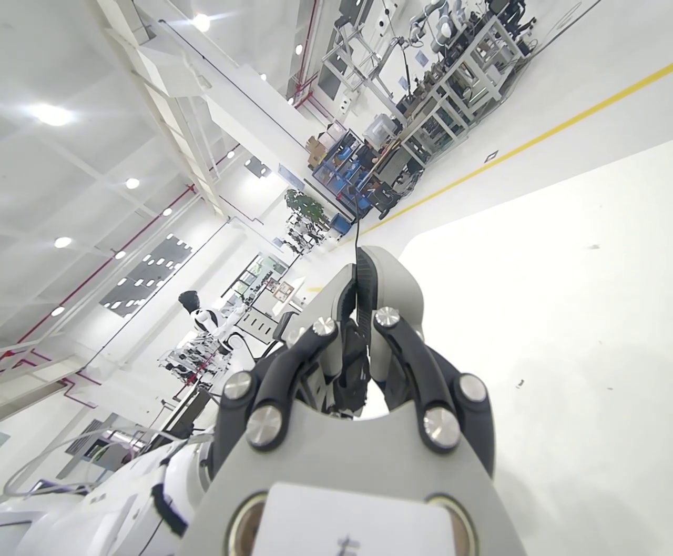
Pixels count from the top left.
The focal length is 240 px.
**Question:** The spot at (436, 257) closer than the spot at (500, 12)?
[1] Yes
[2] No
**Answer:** [1]

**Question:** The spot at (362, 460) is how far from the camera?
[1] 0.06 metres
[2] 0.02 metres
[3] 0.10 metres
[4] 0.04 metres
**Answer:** [1]

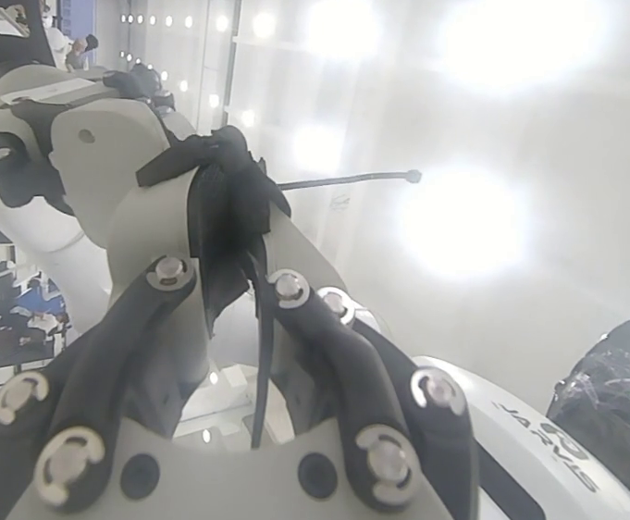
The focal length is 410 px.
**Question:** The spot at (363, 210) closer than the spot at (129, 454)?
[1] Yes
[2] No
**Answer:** [2]

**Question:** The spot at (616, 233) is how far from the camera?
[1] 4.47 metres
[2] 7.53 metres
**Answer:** [1]

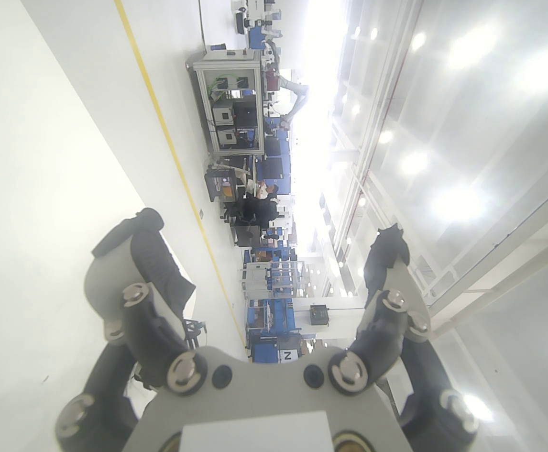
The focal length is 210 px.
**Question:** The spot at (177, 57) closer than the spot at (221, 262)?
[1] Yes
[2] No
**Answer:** [1]

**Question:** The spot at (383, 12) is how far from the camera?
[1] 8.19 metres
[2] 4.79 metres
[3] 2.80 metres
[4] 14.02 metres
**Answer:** [2]

